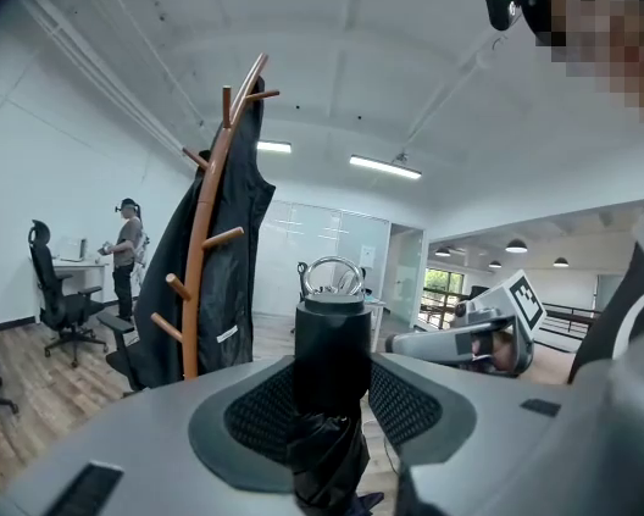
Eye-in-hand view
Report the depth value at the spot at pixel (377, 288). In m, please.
3.98m
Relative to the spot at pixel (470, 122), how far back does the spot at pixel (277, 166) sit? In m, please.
1.81m
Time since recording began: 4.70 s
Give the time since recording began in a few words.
4.70 s
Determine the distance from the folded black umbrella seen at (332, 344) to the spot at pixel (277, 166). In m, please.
4.45m
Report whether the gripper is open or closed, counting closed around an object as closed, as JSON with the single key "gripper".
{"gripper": "closed"}
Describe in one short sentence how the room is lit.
The room is brightly lit, with long lights glowing on the ceiling.
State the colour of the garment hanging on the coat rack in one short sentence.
The hanging garment is black.
